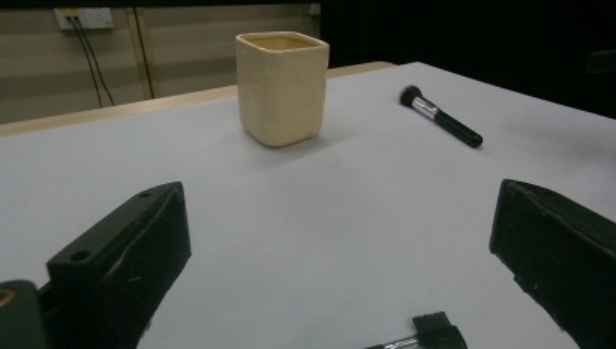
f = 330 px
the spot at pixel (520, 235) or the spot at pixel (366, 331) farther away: the spot at pixel (366, 331)
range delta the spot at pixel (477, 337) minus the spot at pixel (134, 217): 4.9 inches
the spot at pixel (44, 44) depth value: 44.8 inches
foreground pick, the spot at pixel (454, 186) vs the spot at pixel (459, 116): the spot at pixel (454, 186)
